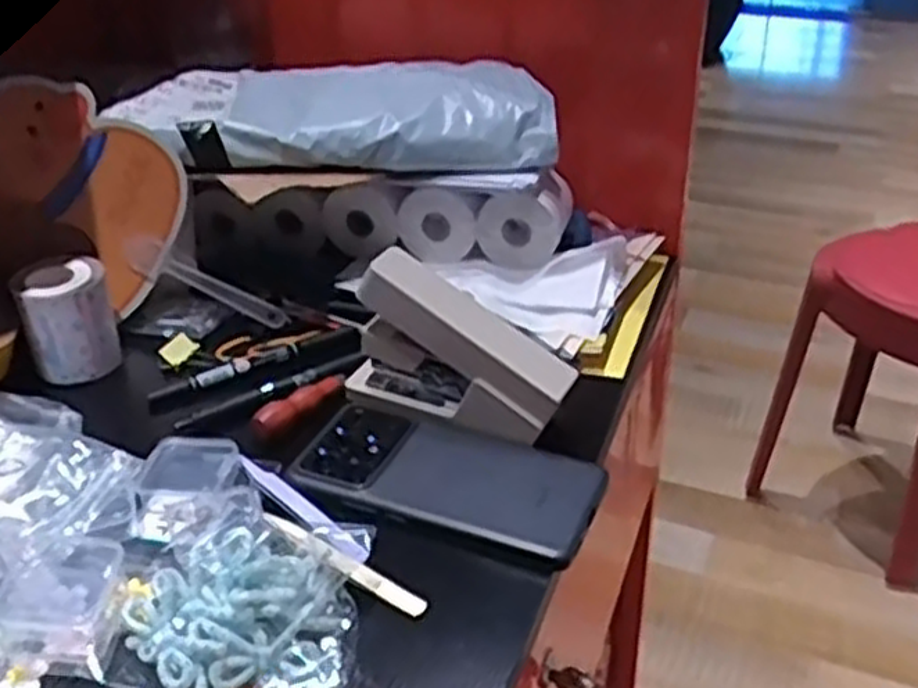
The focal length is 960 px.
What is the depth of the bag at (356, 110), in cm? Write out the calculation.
Edge pixels: (100, 116), (555, 116)
Actual size across the line of sight ≈ 31.4 cm
Apparent size = 555 − 100 = 455 px
Depth = focal length × actual size / apparent size = 960 × 31.4 / 455 = 66.3 cm
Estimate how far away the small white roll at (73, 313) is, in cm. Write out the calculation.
Edge pixels: (53, 259), (82, 384)
Actual size across the line of sight ≈ 8.0 cm
Apparent size = √((82 − 53)² + (384 − 259)²) = 128 px
Depth = focal length × actual size / apparent size = 960 × 8.0 / 128 = 60.0 cm
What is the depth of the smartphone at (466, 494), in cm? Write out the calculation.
Edge pixels: (311, 441), (590, 521)
Actual size across the line of sight ≈ 15.5 cm
Apparent size = √((590 − 311)² + (521 − 441)²) = 290 px
Depth = focal length × actual size / apparent size = 960 × 15.5 / 290 = 51.3 cm
